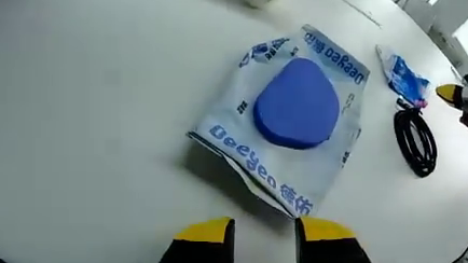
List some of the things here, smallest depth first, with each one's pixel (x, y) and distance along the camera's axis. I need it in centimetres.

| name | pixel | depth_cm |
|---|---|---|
| white plastic bag | [294, 183] | 16.0 |
| blue rounded object | [299, 108] | 19.9 |
| black coiled cable | [416, 142] | 30.7 |
| blue plastic packet | [411, 86] | 37.8 |

